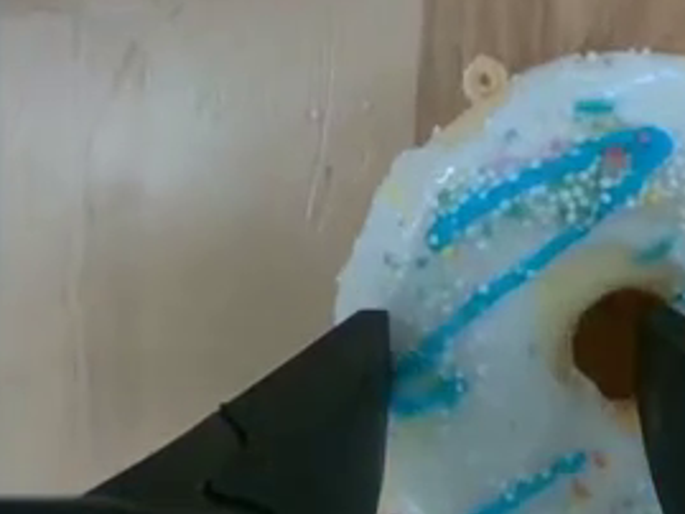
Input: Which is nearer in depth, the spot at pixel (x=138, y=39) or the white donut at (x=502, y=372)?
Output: the white donut at (x=502, y=372)
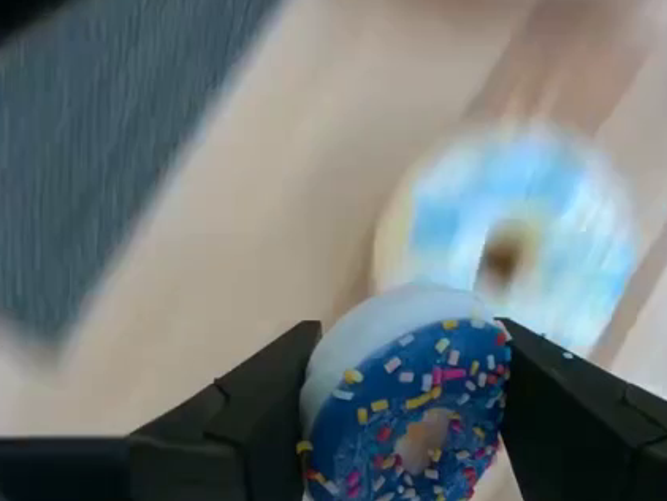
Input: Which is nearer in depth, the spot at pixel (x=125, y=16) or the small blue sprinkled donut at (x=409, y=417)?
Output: the small blue sprinkled donut at (x=409, y=417)
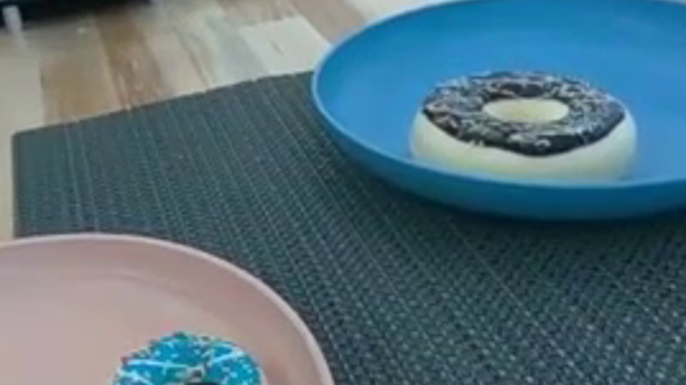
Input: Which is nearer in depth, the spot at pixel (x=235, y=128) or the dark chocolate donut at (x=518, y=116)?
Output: the dark chocolate donut at (x=518, y=116)
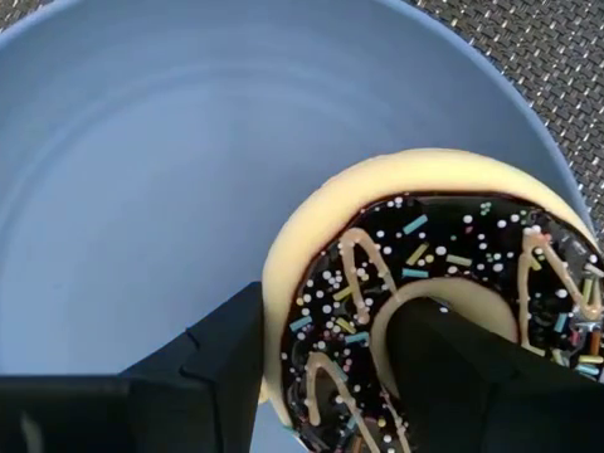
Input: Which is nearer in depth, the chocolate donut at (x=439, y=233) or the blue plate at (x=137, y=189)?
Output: the chocolate donut
